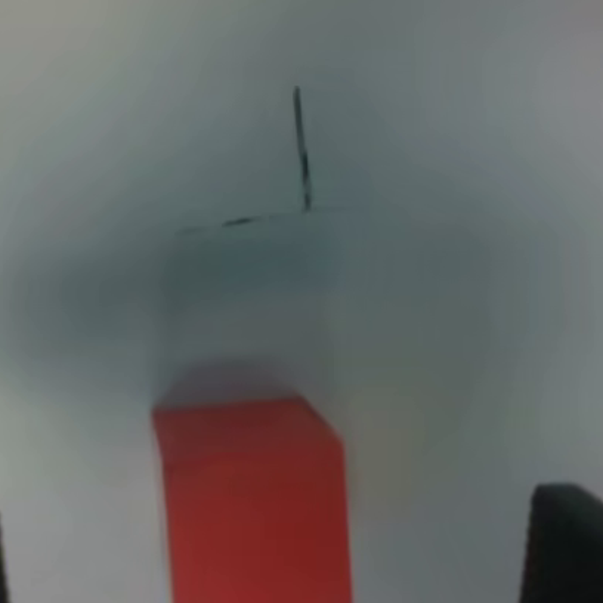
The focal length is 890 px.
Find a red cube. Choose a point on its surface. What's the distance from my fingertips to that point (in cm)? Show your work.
Where the fingertips would meet: at (253, 544), depth ≈ 12.0 cm
Red cube: at (256, 509), depth ≈ 19.5 cm
Ahead = object depth − fingertip depth = 19.5 − 12.0 = 7.5 cm
Right of the fingertips ≈ 0.4 cm
Down from the fingertips ≈ 1.2 cm
Total distance = √(ahead² + right² + down²) = √(7.5² + 0.4² + 1.2²) = 7.6 cm
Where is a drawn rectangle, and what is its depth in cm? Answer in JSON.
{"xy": [302, 200], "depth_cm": 22.6}
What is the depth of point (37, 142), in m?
0.22
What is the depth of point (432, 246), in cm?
23.1
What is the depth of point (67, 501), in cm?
22.9
